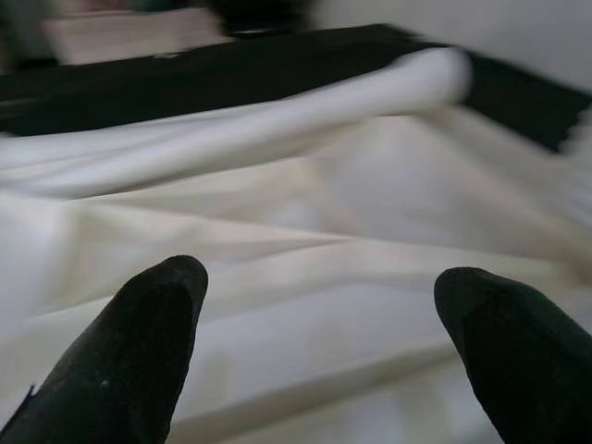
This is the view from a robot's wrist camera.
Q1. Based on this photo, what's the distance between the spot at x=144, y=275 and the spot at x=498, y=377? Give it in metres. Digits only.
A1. 0.078

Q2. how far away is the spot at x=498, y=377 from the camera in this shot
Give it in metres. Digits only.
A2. 0.078

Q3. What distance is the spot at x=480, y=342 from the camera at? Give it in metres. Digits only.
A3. 0.083

